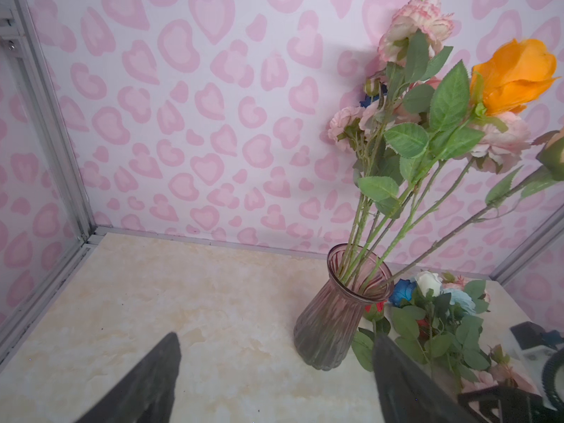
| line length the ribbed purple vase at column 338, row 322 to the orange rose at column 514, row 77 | 33.6 centimeters |
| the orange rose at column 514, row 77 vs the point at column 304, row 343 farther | The point at column 304, row 343 |
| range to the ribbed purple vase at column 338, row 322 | 36.8 centimeters |
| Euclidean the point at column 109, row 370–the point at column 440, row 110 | 56.3 centimeters |
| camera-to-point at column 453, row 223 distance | 65.5 centimeters |
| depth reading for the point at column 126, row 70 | 41.7 centimeters |
